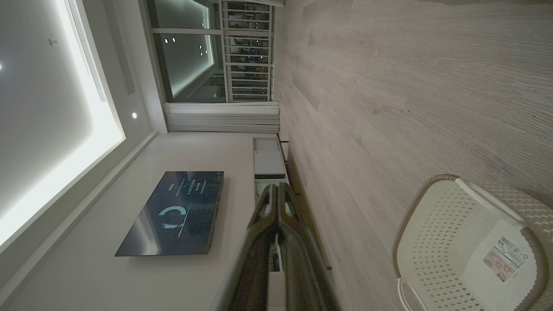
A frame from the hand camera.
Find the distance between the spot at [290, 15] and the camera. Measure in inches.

110.0 in

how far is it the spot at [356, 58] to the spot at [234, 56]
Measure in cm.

362.4 cm

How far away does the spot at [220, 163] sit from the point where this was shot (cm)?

310.2 cm

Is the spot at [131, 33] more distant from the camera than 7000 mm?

no

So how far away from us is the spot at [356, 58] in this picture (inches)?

41.4 in

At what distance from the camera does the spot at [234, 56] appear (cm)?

415.1 cm

